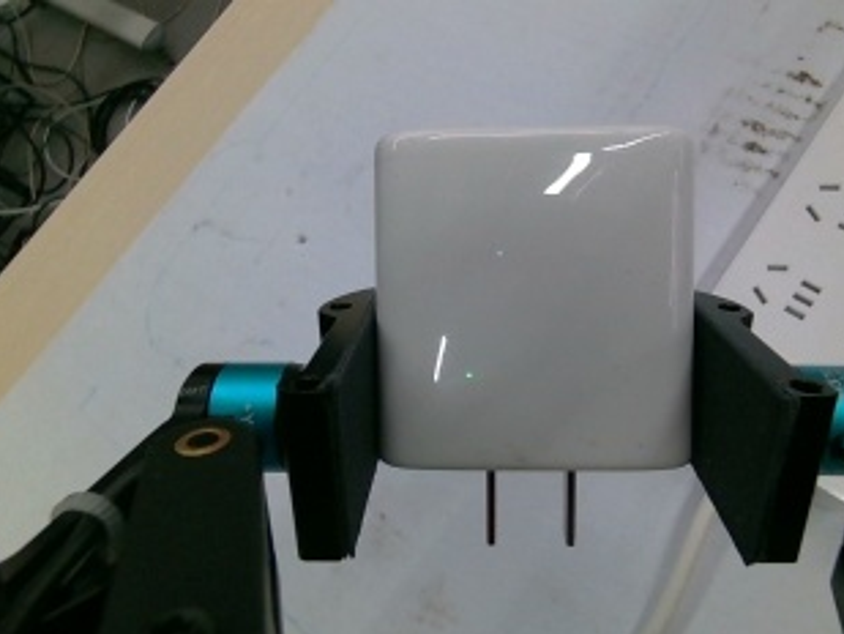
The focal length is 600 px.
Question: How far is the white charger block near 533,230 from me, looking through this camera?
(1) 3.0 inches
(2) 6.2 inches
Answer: 1

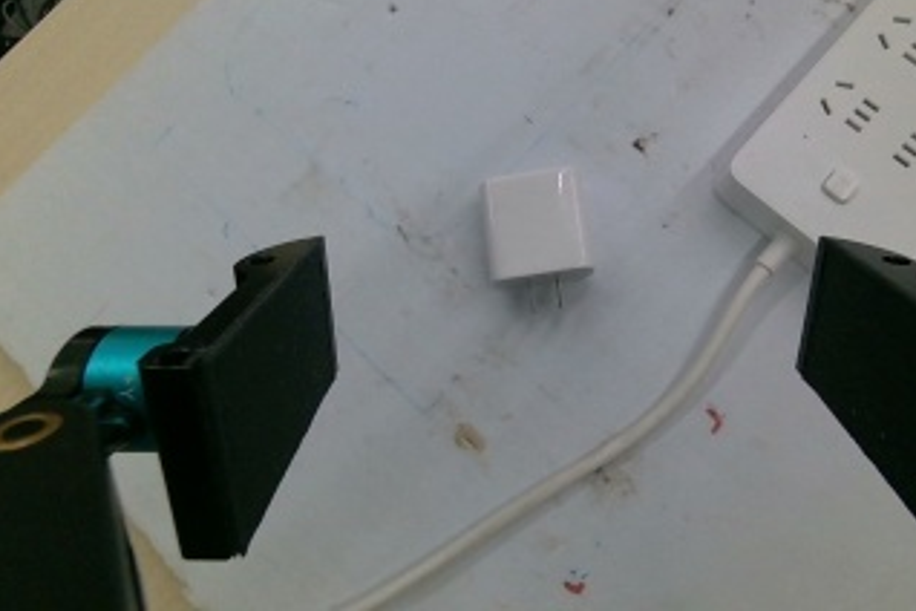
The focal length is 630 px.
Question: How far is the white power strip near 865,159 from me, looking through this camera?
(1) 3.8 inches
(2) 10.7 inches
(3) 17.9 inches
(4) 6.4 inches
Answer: 2

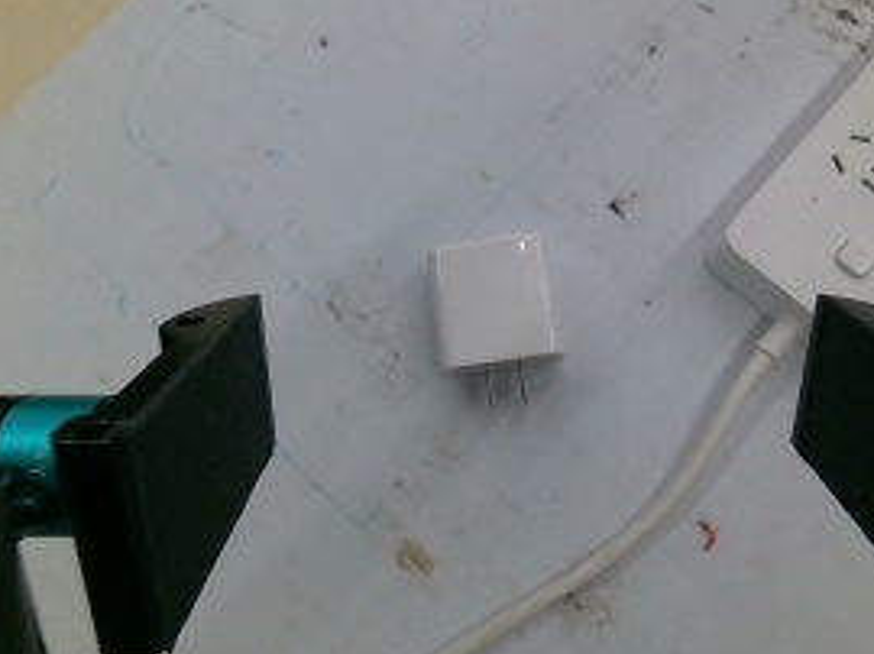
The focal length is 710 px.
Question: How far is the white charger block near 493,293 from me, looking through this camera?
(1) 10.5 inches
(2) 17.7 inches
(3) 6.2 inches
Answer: 1

